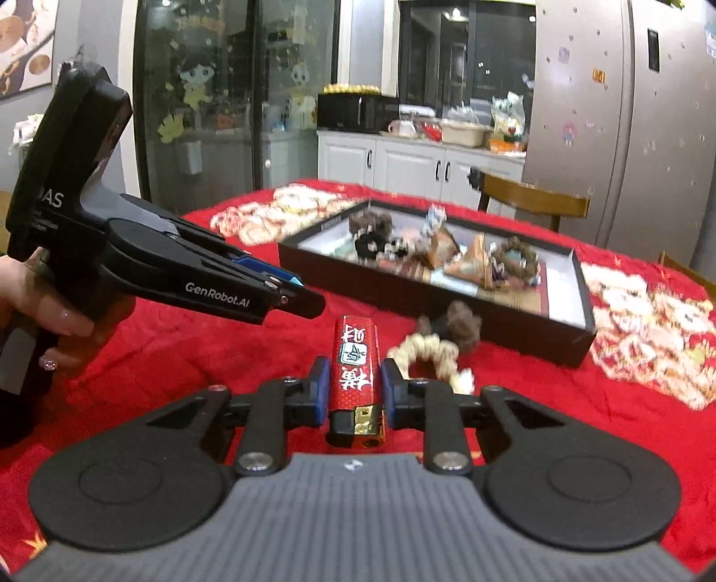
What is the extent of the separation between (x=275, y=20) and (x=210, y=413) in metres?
2.305

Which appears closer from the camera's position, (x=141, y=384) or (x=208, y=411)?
(x=208, y=411)

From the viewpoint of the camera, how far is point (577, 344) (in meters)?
0.228

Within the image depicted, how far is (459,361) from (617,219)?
4.424 ft

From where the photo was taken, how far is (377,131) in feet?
6.371

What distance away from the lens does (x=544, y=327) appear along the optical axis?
23.9 cm

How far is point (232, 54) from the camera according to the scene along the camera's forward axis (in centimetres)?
144.4

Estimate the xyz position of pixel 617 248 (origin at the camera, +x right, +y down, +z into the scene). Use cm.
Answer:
(113.6, -15.8, 110.5)

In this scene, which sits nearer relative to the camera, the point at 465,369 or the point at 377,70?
the point at 465,369

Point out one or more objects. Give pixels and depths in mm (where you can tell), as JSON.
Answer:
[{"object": "red lighter", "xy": [355, 371], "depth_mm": 134}, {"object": "cream scrunchie", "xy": [428, 355], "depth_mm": 229}, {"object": "black tray", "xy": [492, 320], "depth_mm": 261}, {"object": "brown fuzzy hair tie", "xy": [461, 325]}]

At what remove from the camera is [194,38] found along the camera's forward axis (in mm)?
1212

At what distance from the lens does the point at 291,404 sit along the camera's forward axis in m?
0.091

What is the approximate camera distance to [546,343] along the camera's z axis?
24.3cm

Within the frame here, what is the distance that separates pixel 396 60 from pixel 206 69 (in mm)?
1343

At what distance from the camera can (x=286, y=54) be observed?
5.761ft

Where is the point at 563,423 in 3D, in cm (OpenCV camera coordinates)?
(5.1, 3.4, 6.5)

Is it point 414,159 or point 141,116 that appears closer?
point 141,116

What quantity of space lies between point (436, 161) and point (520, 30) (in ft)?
3.799
